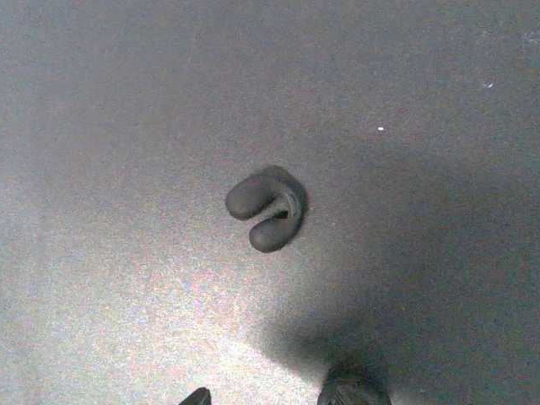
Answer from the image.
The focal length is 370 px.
- I need to know which of the point at (210, 297) and the point at (457, 375) is farther from the camera.
- the point at (210, 297)
- I'm wondering how far the point at (210, 297) is from the point at (471, 67). Give it in cm. Round it.
- 12 centimetres
- How far does the point at (202, 358) sit from the black C-shaped earbud located at (247, 198) (cm)? Round it.
- 7 centimetres
- Work out how far the point at (140, 148) is from the point at (253, 194). Give it in cm. Round it.
- 6 centimetres
- In three-dimensional space, how far apart are the point at (243, 377) and the point at (457, 375) (cm)? Round it.
- 7 centimetres
- What's the depth of the point at (471, 67) in this frame (cm)? Round it.
- 11 centimetres
- Under 20 centimetres from the camera, the point at (202, 358)? (Y/N)
- Y
- Who's farther from the camera here, the point at (140, 148) or the black C-shaped earbud located at (247, 198)?
- the point at (140, 148)
